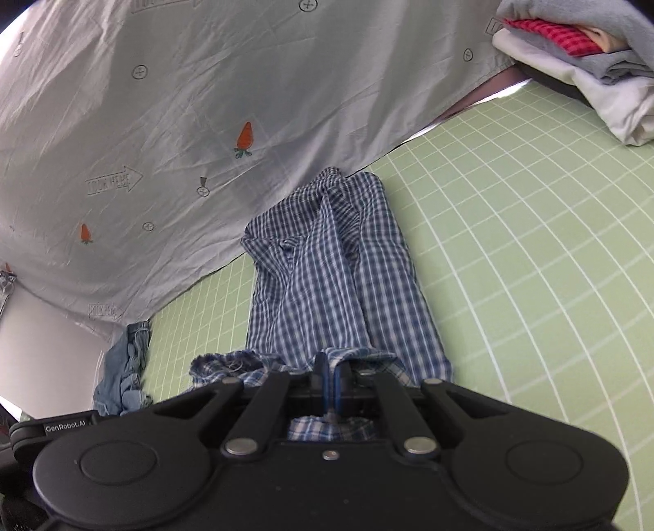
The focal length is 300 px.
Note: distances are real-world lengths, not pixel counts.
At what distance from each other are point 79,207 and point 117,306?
38.0cm

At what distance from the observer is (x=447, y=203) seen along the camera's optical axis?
0.354 m

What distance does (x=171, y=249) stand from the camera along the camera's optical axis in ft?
2.169

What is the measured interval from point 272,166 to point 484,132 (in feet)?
1.242

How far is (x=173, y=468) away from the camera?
0.146 ft

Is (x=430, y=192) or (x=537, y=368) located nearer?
(x=537, y=368)

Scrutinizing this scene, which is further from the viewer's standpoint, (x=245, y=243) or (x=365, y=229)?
(x=245, y=243)

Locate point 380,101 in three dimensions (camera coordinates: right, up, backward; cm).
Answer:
(8.1, 31.5, -45.5)

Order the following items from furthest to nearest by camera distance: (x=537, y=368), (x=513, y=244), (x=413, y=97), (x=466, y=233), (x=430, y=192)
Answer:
1. (x=413, y=97)
2. (x=430, y=192)
3. (x=466, y=233)
4. (x=513, y=244)
5. (x=537, y=368)

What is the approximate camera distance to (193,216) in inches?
23.57

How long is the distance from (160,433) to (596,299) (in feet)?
0.958

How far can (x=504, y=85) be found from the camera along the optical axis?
408 mm

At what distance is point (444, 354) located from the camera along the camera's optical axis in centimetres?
24.7

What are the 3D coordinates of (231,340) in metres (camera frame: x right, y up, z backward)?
(-0.163, -0.090, -0.464)

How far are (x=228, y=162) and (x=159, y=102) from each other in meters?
0.181

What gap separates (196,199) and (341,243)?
380 millimetres

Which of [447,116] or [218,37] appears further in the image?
[447,116]

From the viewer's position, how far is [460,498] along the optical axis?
0.040m

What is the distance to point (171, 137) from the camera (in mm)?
450

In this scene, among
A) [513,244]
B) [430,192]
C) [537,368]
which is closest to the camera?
[537,368]

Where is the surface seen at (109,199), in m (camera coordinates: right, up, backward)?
(-0.487, 0.184, -0.513)

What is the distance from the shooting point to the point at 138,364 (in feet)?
2.028

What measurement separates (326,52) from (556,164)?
379 millimetres
